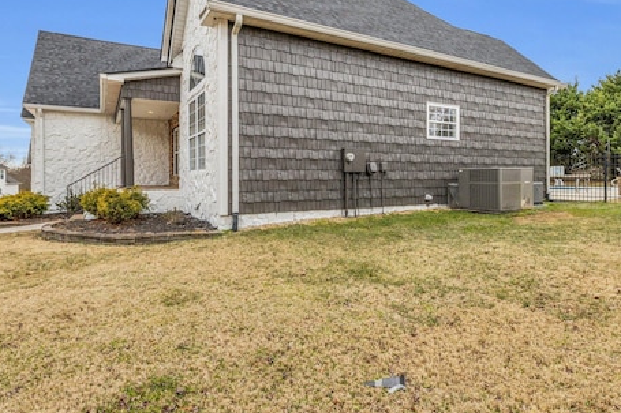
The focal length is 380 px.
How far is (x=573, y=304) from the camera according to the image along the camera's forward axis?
133 inches

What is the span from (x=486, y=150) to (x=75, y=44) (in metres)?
15.2

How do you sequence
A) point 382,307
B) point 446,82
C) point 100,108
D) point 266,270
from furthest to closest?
point 100,108, point 446,82, point 266,270, point 382,307

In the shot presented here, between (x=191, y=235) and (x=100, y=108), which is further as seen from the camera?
(x=100, y=108)

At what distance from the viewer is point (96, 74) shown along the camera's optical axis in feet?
43.2

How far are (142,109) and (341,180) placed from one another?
6.58 metres

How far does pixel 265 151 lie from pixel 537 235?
479 cm

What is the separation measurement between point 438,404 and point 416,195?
7460mm

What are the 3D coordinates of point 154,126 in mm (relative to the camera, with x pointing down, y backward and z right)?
(-2746, -12581, -5254)

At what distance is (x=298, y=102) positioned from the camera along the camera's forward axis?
7446mm

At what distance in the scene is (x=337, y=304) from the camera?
3.44m

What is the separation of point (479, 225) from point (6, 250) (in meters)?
8.12

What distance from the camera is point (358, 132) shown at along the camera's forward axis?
27.0 feet

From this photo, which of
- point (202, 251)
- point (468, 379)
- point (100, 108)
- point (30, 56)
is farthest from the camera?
point (30, 56)

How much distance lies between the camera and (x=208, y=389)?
226cm

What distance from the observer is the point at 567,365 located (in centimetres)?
245

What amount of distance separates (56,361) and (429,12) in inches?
504

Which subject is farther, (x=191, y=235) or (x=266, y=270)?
(x=191, y=235)

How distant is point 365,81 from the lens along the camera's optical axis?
27.1 feet

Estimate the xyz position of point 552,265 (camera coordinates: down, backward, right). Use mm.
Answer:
(657, -4491, 2773)

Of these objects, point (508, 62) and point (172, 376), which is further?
point (508, 62)

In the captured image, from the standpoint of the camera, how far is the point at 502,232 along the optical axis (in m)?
6.43

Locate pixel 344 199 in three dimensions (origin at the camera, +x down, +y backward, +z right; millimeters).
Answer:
(-172, -8158, 723)
